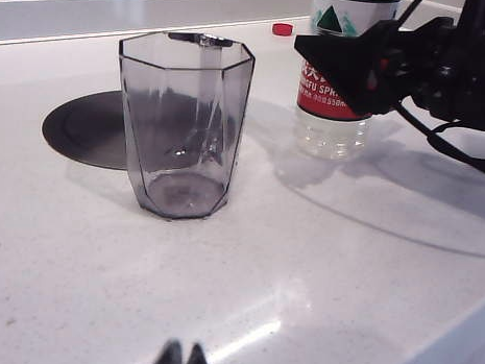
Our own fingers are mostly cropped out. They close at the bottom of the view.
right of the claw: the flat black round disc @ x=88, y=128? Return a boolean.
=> False
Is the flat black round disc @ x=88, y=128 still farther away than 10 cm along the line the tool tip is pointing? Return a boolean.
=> True
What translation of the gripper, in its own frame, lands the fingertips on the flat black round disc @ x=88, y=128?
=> 11.6 cm to the left / 8.6 cm down / 30.7 cm forward
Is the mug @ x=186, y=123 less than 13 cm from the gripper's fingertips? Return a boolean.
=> False
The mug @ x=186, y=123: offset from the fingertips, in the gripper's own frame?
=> 1.8 cm to the left / 2.8 cm down / 18.4 cm forward
